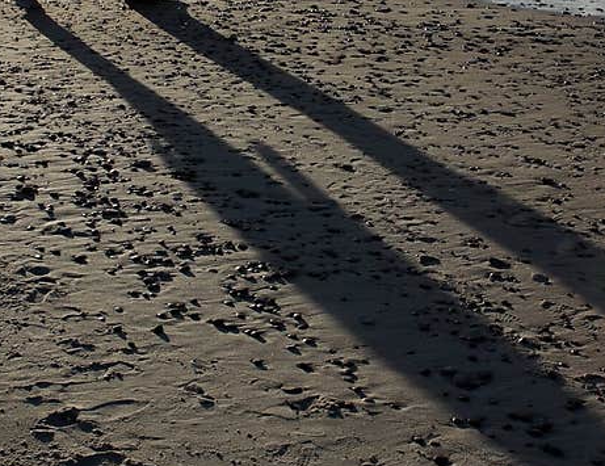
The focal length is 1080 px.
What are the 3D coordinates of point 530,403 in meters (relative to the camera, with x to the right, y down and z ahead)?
(0.77, 0.58, 3.66)

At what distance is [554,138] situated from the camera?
613 cm

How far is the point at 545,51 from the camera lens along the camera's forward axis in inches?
314

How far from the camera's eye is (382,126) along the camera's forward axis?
626 cm

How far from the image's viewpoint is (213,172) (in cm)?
554

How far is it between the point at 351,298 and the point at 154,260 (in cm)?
87

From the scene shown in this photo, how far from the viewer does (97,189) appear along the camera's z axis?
531cm

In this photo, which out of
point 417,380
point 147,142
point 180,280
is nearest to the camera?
point 417,380

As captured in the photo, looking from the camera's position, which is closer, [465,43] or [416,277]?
[416,277]

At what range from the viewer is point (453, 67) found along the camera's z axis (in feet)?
24.7

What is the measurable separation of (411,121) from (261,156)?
107 centimetres

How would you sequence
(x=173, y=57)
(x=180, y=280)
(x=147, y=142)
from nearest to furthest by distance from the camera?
(x=180, y=280)
(x=147, y=142)
(x=173, y=57)

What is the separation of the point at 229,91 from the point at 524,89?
194 cm

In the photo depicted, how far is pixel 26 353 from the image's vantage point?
3.95m

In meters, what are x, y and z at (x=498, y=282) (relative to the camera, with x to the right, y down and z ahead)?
(0.81, 0.21, 4.46)

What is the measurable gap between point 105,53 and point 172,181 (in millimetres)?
2641

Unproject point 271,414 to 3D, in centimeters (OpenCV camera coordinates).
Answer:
(-10, 59, 360)

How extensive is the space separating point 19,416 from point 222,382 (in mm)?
657

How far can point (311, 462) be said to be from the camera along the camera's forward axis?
3363mm

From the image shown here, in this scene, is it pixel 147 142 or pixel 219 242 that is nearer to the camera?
pixel 219 242

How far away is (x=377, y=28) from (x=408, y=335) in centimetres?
495

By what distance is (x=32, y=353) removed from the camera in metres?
3.95

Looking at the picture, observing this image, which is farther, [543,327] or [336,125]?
[336,125]
